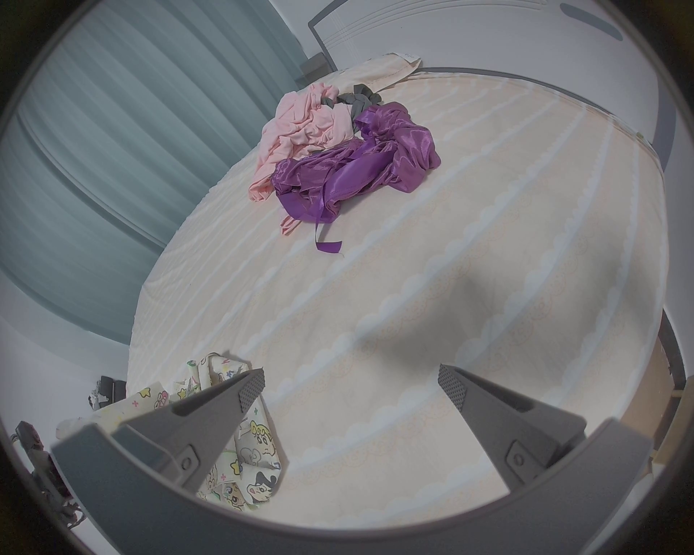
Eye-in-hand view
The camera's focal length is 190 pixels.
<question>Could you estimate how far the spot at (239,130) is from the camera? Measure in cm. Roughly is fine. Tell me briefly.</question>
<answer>The distance from the camera to the spot at (239,130) is 92 cm.</answer>
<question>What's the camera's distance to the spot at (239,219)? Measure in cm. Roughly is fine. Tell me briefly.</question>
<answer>The spot at (239,219) has a depth from the camera of 42 cm.</answer>
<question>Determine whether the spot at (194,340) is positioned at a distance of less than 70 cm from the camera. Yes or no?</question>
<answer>Yes</answer>
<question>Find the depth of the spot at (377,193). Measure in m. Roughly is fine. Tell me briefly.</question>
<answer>Looking through the camera, the spot at (377,193) is about 0.24 m away.</answer>
